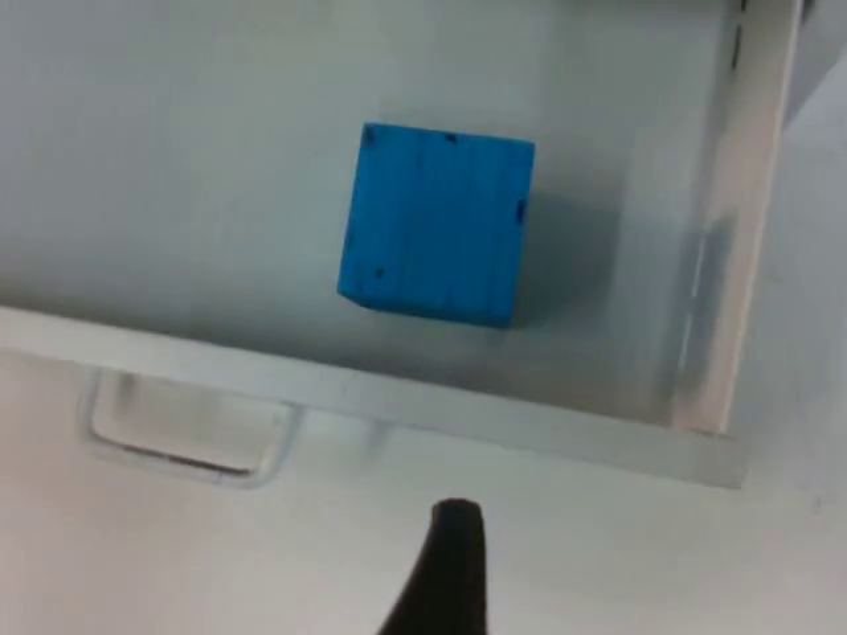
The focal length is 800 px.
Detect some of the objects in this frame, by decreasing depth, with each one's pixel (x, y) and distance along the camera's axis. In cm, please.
- white drawer: [175, 179]; 31.8 cm
- blue cube: [436, 226]; 22.4 cm

